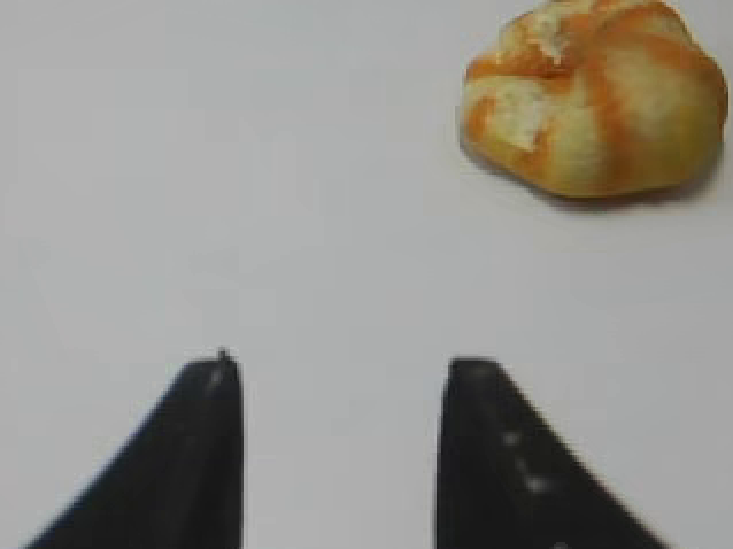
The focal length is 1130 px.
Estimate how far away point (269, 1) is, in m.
0.506
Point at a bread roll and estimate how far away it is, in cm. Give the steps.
Pixel: (596, 93)
Edges: (463, 96), (727, 96)
Span in the image = 727 - 463 = 264 px
Actual span ≈ 9.3 cm
Depth = focal length × actual span / span in the image = 1130 × 9.3 / 264 = 39.8 cm
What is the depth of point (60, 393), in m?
0.370
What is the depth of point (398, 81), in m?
0.465
